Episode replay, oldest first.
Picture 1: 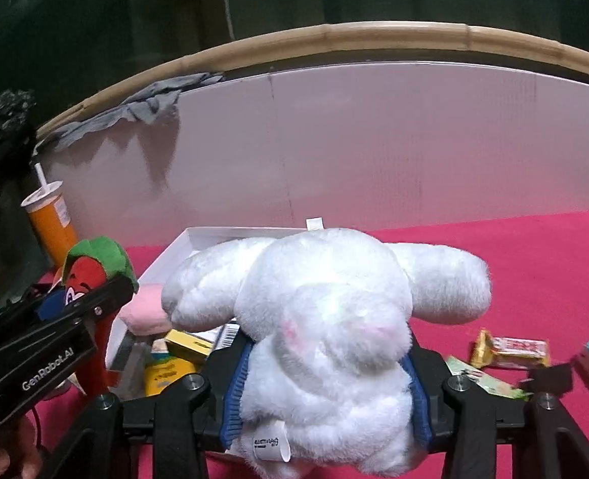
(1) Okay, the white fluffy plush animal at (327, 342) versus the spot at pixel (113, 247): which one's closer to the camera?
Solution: The white fluffy plush animal at (327, 342).
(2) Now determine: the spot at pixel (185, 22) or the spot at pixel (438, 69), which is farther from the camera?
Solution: The spot at pixel (185, 22).
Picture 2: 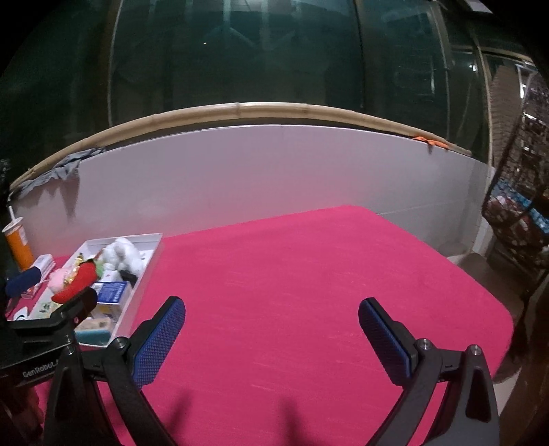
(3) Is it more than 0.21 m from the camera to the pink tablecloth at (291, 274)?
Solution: Yes.
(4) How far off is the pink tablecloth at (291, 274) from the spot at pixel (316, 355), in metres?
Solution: Approx. 0.161 m.
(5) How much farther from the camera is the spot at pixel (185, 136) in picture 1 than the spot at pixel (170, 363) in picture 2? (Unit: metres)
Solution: 0.216 m.
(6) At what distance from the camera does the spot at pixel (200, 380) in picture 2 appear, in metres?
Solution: Approx. 0.194 m.
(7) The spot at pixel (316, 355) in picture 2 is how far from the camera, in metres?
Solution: Approx. 0.224 m.
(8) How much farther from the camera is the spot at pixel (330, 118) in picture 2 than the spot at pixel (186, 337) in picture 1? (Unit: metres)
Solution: 0.268 m.
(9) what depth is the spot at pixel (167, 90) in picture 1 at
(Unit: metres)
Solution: Approx. 0.392 m.
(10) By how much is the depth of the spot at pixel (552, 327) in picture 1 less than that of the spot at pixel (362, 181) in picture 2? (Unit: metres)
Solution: 0.375 m.
